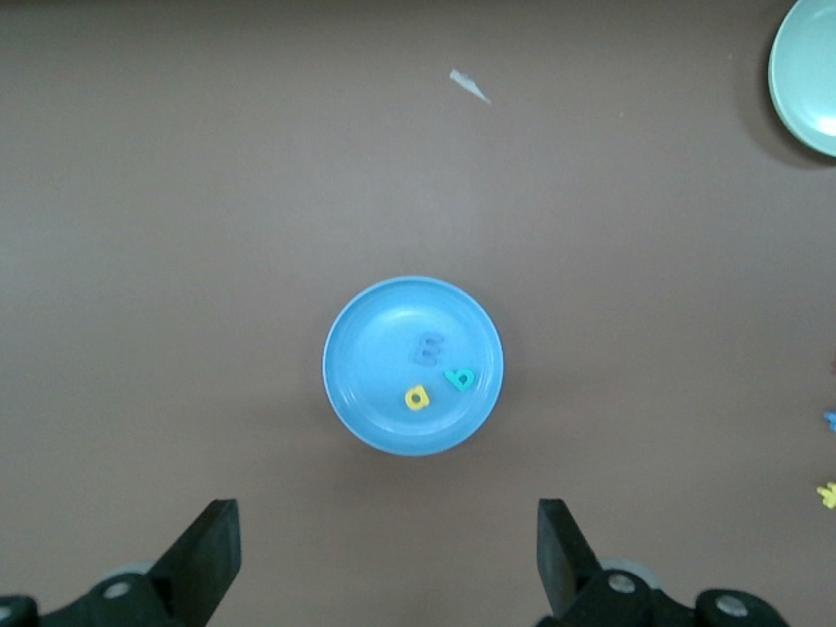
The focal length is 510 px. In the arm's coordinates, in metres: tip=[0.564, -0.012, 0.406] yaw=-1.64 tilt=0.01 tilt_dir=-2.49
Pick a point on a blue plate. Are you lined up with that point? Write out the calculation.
Blue plate: pixel (413, 349)
Spot straight below the gripper: (410, 339)
Offset right in the picture ≈ 0.004 m
Offset up in the picture ≈ -0.012 m
Picture right, in the arm's axes = (cos(yaw), sin(yaw)) = (cos(-1.64), sin(-1.64)) = (-0.069, -0.998)
Picture up, in the arm's axes = (-sin(yaw), cos(yaw)) = (0.998, -0.069)
Move = offset right × picture right + offset up × picture up = 0.004 × (-0.069, -0.998) + (-0.012) × (0.998, -0.069) = (-0.012, -0.003) m
Goal = tip + move = (0.564, -0.012) + (-0.012, -0.003) = (0.552, -0.015) m
Distance to move = √((-0.012)² + (-0.003)²) = 0.012 m
Lined up (within 0.02 m)? 0.012 < 0.02, so yes
